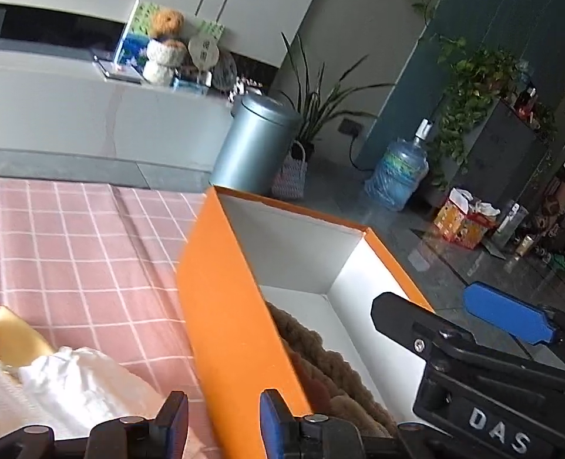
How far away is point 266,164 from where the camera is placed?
5.471 ft

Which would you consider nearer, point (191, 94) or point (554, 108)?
point (191, 94)

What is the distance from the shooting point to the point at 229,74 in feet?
5.934

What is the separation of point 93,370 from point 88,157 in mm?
1432

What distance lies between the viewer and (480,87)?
8.141ft

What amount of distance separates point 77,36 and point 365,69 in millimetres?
1475

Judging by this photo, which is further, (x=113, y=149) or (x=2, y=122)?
(x=113, y=149)

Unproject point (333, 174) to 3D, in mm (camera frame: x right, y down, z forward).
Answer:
(304, -334, 2593)

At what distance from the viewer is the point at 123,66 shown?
5.156ft

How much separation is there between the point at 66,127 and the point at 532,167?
3.392 meters

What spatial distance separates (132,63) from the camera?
5.252ft

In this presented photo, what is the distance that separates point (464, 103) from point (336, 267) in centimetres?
243.8

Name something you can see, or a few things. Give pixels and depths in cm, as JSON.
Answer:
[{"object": "orange box", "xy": [228, 328], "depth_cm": 32.9}]

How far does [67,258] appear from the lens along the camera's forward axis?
41.0 centimetres

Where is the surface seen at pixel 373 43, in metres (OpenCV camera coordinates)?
(0.509, -1.017, 2.191)

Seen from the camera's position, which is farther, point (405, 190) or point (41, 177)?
point (405, 190)

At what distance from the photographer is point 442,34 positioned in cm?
232.5

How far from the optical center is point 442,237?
8.843ft
